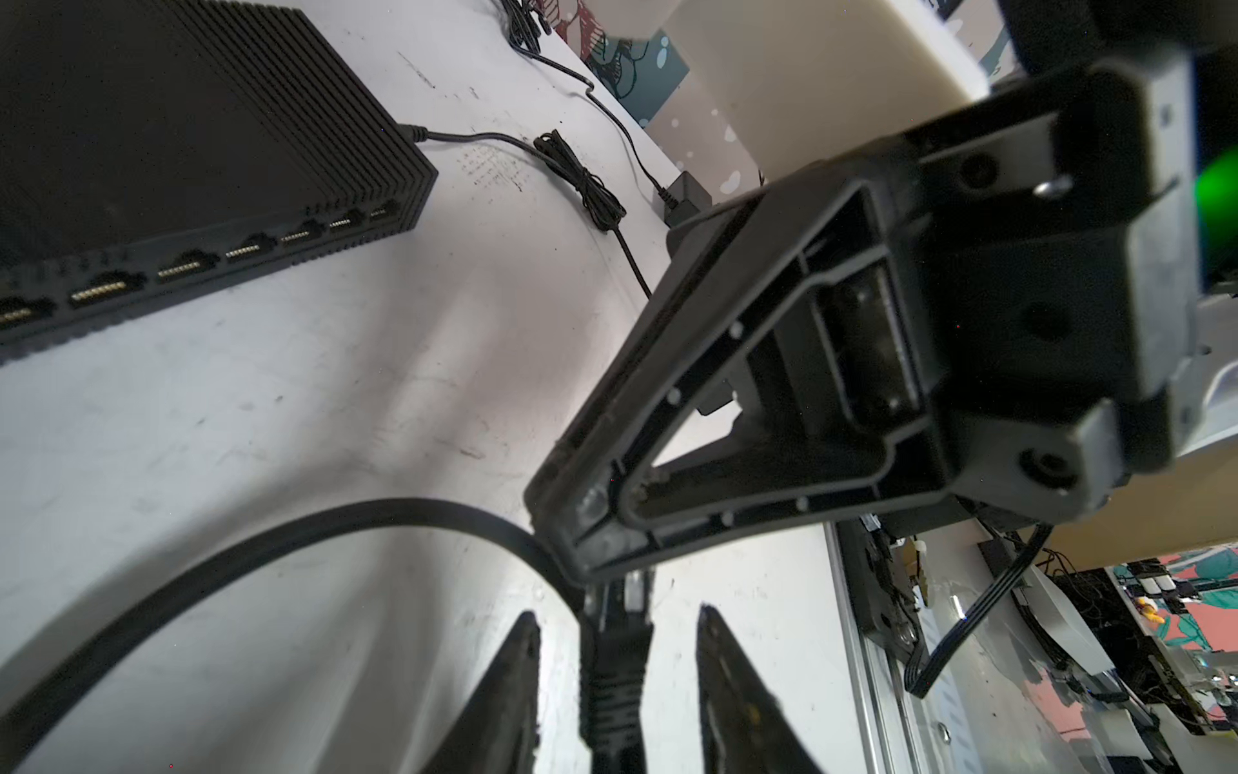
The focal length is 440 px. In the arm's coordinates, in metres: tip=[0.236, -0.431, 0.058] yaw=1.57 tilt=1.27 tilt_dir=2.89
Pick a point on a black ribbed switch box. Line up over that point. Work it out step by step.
Black ribbed switch box: at (204, 157)
Going straight down, the gripper lands at: (612, 630)
Gap right in the picture ≈ -0.112 m
Gap up in the picture ≈ 0.082 m
Picture right, in the arm's axes = (cos(yaw), sin(yaw)) = (cos(1.57), sin(1.57)) = (0.001, 1.000)
Picture up, in the arm's axes = (-sin(yaw), cos(yaw)) = (-1.000, 0.001)
Move = gap right × picture right + gap up × picture up = -0.112 × (0.001, 1.000) + 0.082 × (-1.000, 0.001) = (-0.082, -0.112) m
New position = tip + move = (0.236, -0.431) + (-0.082, -0.112) = (0.154, -0.543) m
Length of the move = √((-0.082)² + (-0.112)²) = 0.139 m
Lined up already (within 0.02 m)? 0.139 ≥ 0.02, so no
